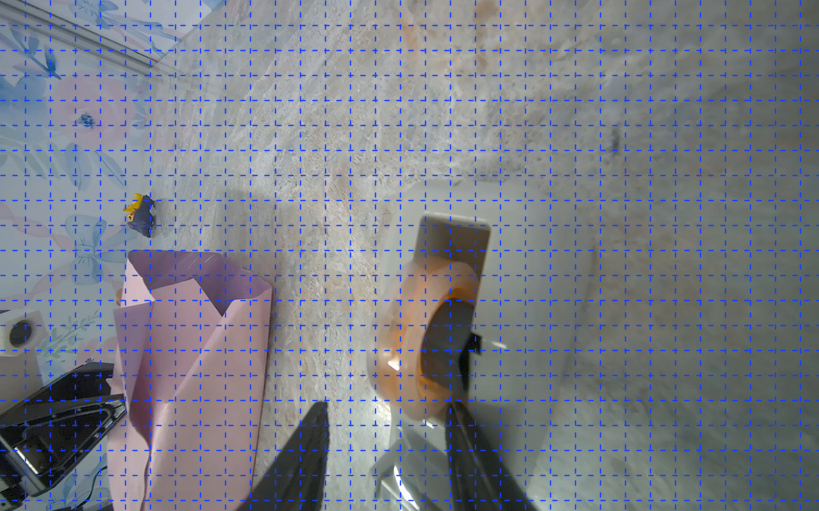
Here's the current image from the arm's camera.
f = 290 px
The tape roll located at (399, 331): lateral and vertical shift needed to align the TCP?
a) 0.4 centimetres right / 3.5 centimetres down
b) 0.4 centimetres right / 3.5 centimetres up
b) 0.4 centimetres right / 3.5 centimetres up
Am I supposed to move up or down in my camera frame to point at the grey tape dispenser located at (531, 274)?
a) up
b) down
a) up
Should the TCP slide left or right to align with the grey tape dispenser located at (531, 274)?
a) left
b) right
b) right
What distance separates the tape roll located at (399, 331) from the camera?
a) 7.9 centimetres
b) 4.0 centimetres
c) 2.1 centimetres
a) 7.9 centimetres
